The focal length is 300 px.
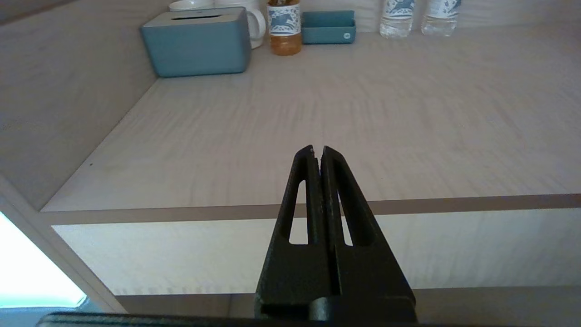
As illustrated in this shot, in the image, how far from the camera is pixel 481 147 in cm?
33.6

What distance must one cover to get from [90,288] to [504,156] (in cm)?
50.6

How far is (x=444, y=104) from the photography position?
0.41 m

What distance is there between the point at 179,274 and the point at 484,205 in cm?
33.4

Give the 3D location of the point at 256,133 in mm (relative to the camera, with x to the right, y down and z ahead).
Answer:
(-44, -45, 382)

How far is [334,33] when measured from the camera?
609 mm

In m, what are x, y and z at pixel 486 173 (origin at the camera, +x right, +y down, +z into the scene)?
(0.202, 0.005, 0.302)

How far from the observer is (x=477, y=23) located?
0.67m

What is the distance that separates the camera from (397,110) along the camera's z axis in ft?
1.34

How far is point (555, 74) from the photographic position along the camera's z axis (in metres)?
0.47

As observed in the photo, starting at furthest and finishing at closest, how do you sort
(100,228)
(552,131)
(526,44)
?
(526,44) → (552,131) → (100,228)

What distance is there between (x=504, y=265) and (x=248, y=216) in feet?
0.94

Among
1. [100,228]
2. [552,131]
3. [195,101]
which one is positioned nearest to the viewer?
[100,228]

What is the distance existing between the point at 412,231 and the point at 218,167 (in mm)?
216

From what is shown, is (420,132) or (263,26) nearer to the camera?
(420,132)

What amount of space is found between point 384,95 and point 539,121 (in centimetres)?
19.5

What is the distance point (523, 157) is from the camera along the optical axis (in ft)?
1.04

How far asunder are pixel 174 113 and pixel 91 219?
0.20m

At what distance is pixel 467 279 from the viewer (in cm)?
34.5

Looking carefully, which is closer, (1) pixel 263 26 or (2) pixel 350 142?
(2) pixel 350 142

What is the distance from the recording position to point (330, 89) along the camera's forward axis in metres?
0.47

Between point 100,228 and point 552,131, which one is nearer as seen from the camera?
point 100,228

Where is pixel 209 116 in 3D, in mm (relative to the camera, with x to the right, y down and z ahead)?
(-116, -74, 423)
